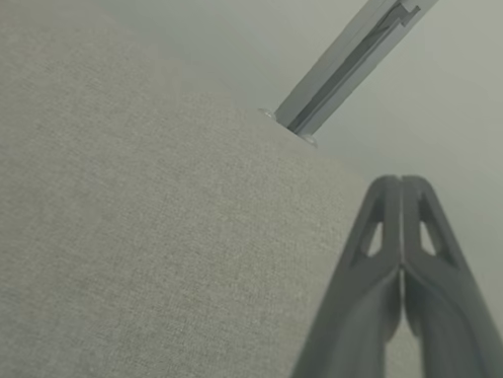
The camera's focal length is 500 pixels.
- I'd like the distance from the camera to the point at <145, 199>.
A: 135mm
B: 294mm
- B
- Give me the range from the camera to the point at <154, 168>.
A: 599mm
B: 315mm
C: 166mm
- B
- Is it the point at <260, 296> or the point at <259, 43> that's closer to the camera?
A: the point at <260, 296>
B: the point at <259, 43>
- A
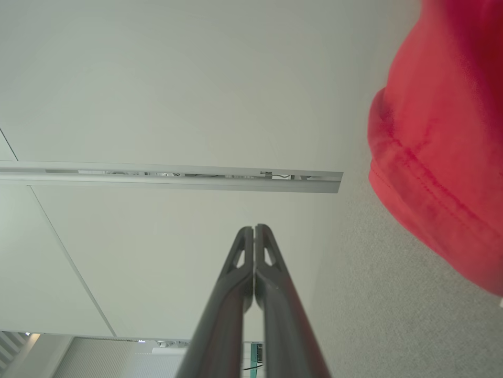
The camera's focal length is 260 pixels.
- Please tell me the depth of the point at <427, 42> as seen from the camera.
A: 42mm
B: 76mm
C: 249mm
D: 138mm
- D
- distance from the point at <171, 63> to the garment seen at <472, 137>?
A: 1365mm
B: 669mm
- B
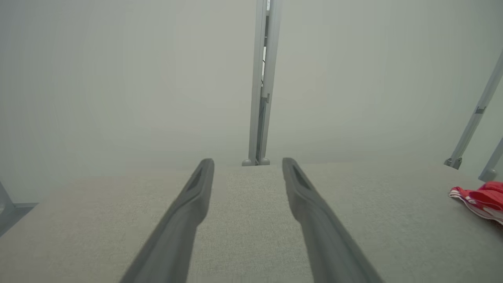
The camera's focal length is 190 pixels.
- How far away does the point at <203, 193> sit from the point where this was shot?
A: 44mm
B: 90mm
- B
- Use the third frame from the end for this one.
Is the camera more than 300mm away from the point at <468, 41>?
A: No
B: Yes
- B
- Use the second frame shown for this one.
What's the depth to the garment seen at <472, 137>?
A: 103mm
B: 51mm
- A
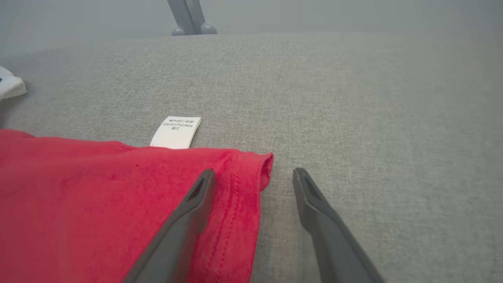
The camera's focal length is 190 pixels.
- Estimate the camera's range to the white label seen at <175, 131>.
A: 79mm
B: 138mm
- B
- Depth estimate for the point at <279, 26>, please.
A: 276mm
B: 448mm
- B
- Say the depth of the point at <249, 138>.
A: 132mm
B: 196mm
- A
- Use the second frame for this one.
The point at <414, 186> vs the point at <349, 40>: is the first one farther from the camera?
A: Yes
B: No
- B
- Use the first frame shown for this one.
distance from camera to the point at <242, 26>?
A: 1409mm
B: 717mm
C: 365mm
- B
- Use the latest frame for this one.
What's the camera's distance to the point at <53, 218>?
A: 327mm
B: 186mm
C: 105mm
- C
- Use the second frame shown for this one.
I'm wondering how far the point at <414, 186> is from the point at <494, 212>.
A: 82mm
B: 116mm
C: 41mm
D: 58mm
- C
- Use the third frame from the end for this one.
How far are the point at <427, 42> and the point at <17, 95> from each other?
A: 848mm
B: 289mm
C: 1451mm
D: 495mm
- A
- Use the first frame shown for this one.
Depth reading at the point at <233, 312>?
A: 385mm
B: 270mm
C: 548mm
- B
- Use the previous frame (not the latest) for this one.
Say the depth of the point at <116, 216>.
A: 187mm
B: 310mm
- B
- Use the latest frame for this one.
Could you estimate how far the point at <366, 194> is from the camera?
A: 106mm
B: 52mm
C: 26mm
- A
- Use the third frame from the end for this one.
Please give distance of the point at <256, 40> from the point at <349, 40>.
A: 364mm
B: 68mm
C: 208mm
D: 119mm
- C
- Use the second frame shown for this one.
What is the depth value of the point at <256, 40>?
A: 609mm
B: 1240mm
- A
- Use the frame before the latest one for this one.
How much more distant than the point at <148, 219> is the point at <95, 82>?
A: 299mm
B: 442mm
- A
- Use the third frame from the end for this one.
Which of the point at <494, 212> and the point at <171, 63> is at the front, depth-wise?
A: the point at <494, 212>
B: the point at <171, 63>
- A
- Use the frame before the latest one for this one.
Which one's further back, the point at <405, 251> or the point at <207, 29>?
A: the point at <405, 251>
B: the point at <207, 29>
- B
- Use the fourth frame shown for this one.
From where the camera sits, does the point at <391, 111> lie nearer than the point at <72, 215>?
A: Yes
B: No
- B
